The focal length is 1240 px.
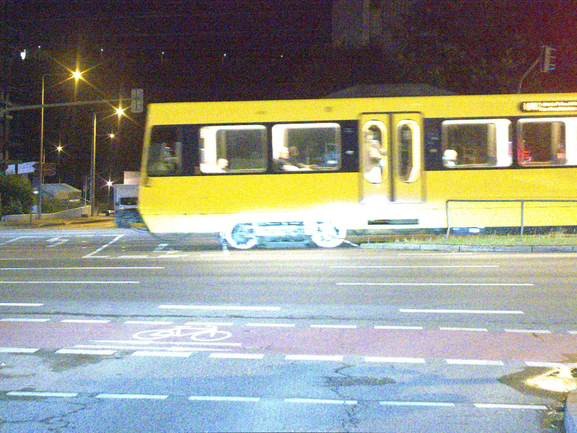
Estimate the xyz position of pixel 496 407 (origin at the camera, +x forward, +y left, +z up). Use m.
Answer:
(9.01, -1.51, -1.38)

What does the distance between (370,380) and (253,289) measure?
8.46 metres

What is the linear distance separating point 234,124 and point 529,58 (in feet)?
92.7

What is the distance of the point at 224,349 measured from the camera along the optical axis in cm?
1195

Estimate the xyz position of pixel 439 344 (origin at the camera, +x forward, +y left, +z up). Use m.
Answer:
(12.57, -1.53, -1.28)

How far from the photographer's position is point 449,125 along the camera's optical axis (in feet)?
99.8

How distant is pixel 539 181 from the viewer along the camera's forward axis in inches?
1096

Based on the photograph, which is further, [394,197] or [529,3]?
[529,3]

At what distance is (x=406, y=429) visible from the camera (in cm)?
813

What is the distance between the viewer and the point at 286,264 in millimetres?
23447

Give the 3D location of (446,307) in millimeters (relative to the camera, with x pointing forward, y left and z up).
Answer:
(16170, -2073, -1182)

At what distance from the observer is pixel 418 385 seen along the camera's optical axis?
10.0 meters

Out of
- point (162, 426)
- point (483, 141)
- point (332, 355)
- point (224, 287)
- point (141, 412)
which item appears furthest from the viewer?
point (483, 141)

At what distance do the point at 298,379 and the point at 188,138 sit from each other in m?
18.6

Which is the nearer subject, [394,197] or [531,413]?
[531,413]

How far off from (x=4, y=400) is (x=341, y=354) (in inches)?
152

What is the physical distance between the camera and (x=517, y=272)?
21135 mm

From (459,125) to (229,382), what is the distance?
61.8ft

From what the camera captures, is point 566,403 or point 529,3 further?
point 529,3

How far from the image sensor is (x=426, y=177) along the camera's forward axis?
28030mm

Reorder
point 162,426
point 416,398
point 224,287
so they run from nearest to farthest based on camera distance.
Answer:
point 162,426
point 416,398
point 224,287

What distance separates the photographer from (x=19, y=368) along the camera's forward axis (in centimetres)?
1049

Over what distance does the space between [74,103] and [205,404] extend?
46.7m
